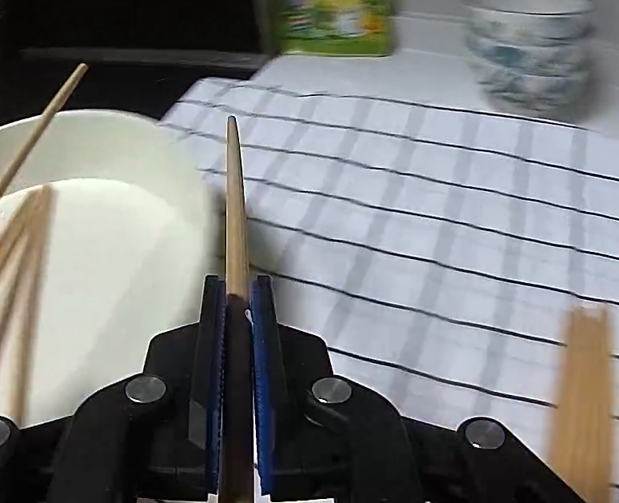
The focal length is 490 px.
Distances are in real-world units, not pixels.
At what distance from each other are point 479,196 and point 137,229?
238 mm

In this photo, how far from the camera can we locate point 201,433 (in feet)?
0.25

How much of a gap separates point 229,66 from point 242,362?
480mm

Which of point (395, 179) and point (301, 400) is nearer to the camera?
point (301, 400)

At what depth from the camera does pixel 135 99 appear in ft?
1.62

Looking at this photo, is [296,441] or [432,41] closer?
[296,441]

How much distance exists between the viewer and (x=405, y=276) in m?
0.30

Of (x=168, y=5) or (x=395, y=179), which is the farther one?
(x=168, y=5)

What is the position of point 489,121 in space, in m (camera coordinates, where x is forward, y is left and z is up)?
(0.371, -0.148, 0.099)

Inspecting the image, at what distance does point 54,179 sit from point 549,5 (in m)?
0.46

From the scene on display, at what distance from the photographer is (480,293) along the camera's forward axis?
0.937 feet

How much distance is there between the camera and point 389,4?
19.01 inches

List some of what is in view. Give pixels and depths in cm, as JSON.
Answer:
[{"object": "striped cloth", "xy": [472, 212], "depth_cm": 32.9}]

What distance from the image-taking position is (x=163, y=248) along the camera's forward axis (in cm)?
29.7

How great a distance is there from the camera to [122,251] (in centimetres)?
29.7

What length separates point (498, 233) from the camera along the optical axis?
0.31 meters

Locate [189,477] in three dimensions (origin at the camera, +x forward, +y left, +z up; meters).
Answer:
(0.069, 0.017, -0.036)

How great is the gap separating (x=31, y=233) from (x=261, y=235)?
0.16 meters
